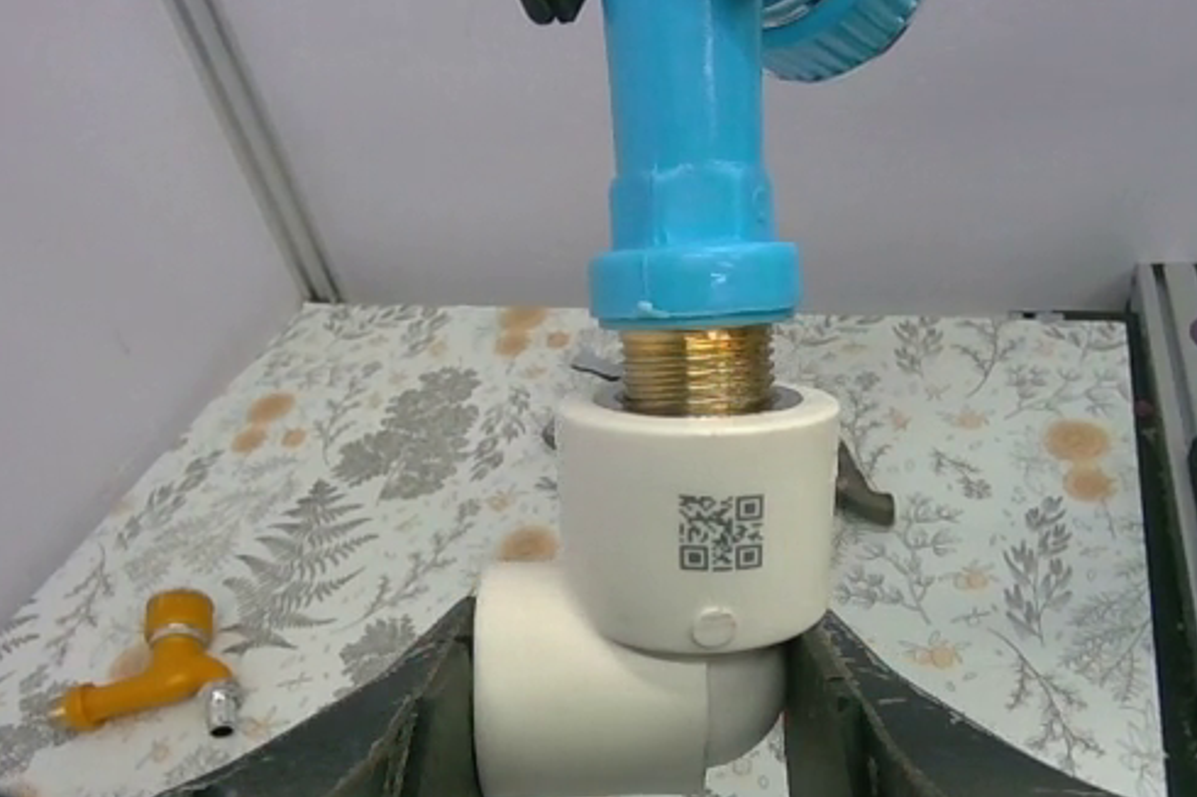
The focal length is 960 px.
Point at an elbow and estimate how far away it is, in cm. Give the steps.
Position in the image: (655, 619)
Edges: (477, 595), (829, 595)
Size in pixels = 829 - 477 = 352 px
Actual size ≈ 4.7 cm
Distance from the camera = focal length × actual size / size in pixels = 960 × 4.7 / 352 = 12.8 cm
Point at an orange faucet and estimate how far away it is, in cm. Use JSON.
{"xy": [162, 675], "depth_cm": 55.2}
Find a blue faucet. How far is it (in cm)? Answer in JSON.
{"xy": [687, 130], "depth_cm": 11.2}
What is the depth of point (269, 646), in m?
0.59
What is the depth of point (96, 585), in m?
0.65
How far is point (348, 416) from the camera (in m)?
0.75
